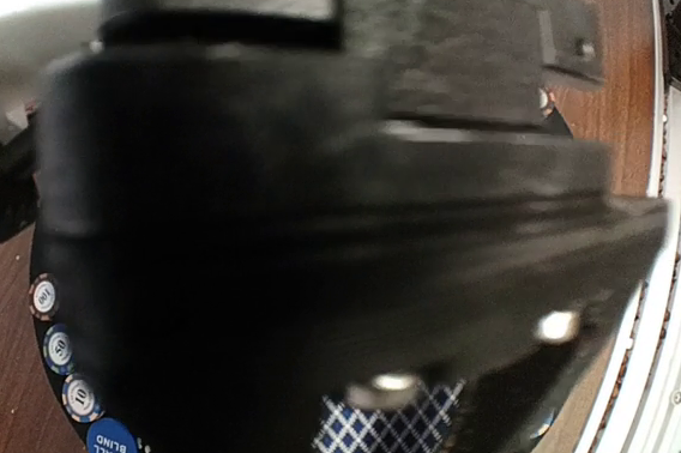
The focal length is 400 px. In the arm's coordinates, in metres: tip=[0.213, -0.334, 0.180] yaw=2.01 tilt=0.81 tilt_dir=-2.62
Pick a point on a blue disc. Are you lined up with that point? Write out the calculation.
Blue disc: at (112, 447)
Where the gripper would land, going straight down: (359, 388)
Offset right in the image ≈ -0.182 m
Offset up in the image ≈ -0.061 m
Image right, in the arm's axes = (cos(yaw), sin(yaw)) = (cos(2.01), sin(2.01)) = (-0.425, 0.905)
Image up, in the arm's axes = (-sin(yaw), cos(yaw)) = (-0.905, -0.425)
Move = offset right × image right + offset up × image up = -0.182 × (-0.425, 0.905) + (-0.061) × (-0.905, -0.425) = (0.133, -0.139) m
Goal = tip + move = (0.213, -0.334) + (0.133, -0.139) = (0.346, -0.473) m
Distance to move = √(0.133² + (-0.139)²) = 0.192 m
Lined up (within 0.02 m)? 0.192 ≥ 0.02, so no
